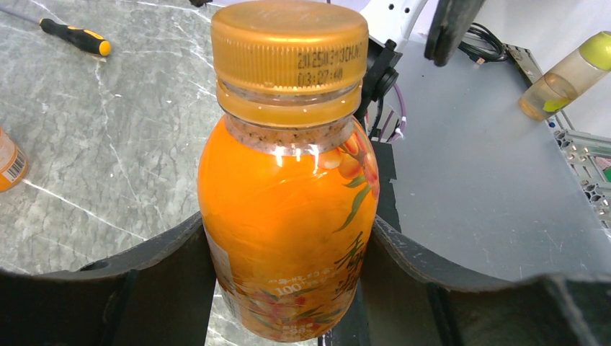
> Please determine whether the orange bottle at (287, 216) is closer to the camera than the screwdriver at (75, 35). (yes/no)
Yes.
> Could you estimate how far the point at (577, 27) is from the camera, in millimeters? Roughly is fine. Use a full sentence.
The point at (577, 27) is at a depth of 774 millimetres.
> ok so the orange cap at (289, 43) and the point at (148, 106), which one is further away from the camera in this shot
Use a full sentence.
Of the pair the orange cap at (289, 43) and the point at (148, 106), the one farther out is the point at (148, 106).
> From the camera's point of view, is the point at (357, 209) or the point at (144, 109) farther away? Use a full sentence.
Looking at the point at (144, 109) and the point at (357, 209), the one further back is the point at (144, 109).
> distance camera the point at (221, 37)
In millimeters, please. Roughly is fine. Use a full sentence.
From where the picture was taken, the point at (221, 37) is about 69 millimetres away.
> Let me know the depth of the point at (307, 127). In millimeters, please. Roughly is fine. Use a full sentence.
As far as I can tell, the point at (307, 127) is 75 millimetres from the camera.
